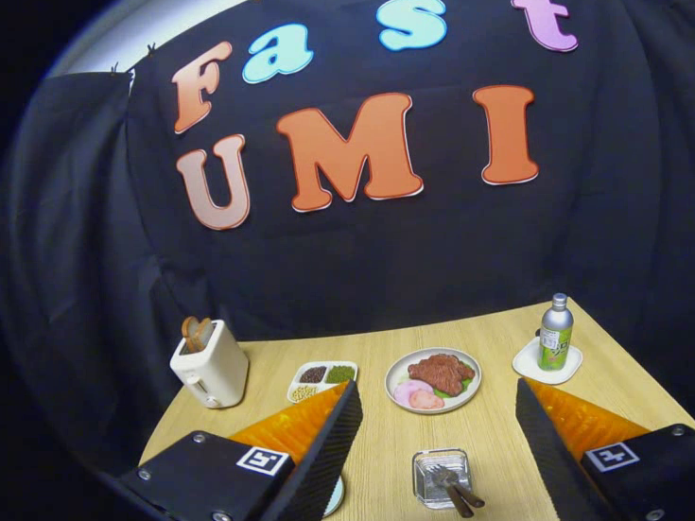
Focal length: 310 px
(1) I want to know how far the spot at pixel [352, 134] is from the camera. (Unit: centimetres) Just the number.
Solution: 72.9
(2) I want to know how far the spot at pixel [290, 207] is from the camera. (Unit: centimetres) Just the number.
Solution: 85.0
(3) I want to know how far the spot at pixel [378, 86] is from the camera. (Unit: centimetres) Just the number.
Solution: 66.0
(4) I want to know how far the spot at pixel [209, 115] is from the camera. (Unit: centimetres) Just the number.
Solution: 78.8
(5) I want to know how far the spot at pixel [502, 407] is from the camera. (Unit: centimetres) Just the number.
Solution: 44.9
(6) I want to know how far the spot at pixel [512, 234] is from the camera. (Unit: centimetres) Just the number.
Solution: 73.6
